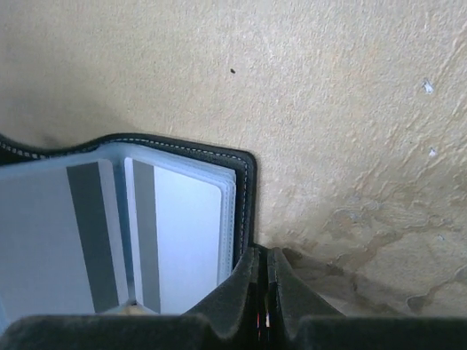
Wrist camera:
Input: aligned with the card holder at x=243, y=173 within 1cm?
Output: No
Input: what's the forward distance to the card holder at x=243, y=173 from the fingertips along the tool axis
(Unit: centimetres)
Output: 2.2cm
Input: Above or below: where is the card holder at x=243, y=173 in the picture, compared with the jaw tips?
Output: Above
